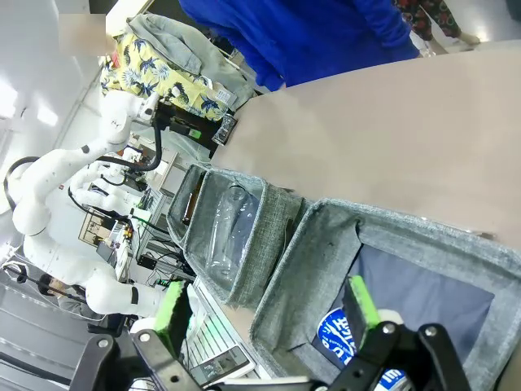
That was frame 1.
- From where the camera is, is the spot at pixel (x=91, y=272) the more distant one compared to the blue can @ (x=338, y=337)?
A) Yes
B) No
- A)
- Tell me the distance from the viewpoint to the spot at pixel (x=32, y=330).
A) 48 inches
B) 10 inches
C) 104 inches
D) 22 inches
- C)
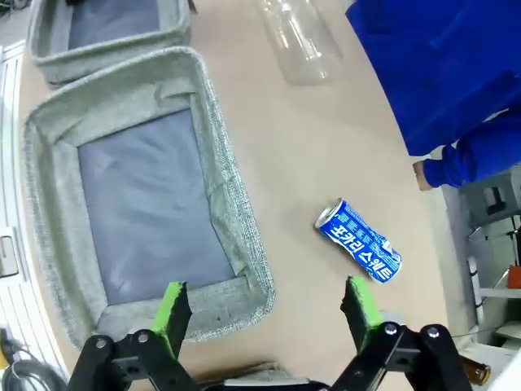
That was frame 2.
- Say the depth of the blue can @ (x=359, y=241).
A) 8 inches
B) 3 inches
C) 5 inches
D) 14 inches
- D)
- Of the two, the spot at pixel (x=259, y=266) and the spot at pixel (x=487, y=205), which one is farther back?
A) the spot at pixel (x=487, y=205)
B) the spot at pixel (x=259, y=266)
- A)
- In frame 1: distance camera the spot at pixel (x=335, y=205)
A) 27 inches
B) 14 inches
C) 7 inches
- B)
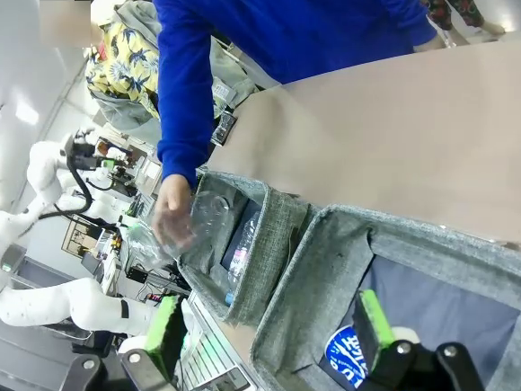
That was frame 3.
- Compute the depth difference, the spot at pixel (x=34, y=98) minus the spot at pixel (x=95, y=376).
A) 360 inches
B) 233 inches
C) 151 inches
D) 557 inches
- C)
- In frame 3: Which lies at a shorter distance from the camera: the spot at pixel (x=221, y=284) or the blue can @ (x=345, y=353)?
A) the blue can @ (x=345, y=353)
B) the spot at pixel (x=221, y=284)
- A)
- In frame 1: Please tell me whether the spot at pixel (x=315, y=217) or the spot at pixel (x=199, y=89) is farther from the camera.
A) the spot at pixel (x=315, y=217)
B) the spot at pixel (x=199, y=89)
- B)
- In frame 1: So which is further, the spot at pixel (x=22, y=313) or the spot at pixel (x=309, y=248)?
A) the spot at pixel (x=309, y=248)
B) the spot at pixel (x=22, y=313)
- B)
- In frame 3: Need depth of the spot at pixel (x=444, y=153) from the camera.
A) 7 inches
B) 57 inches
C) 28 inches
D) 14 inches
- D)
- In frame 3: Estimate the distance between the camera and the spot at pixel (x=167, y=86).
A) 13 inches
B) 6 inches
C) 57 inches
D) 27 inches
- D)
